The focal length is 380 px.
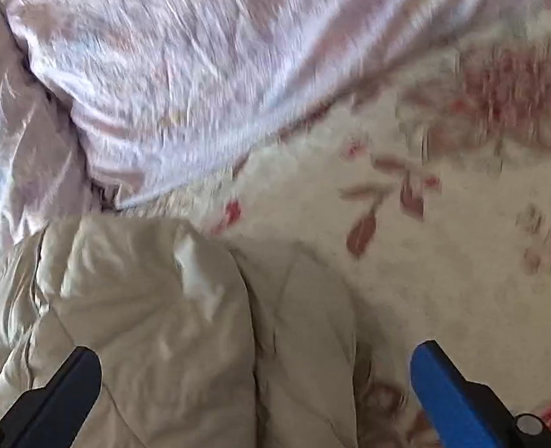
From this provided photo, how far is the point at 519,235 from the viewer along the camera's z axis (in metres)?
0.185

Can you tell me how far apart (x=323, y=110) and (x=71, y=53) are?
27.9 centimetres

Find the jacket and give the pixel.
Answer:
(149, 332)

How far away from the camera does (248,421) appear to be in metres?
0.145

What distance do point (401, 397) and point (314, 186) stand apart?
0.174 m

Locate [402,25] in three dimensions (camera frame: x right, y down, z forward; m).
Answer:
(0.113, -0.176, 0.288)

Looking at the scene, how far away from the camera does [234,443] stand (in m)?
0.135

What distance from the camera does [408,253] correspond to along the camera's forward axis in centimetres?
21.9

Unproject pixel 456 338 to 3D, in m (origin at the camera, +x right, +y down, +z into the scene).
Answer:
(0.095, 0.059, 0.175)

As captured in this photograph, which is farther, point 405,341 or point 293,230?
point 293,230

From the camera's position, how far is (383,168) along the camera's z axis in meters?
0.267

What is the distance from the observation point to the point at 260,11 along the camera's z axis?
30.0 cm

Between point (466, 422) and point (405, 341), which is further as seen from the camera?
point (405, 341)

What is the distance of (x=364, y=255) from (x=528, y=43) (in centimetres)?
25.3

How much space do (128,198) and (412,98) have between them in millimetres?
340

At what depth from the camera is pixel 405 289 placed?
0.207 meters

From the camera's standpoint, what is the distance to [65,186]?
0.432m
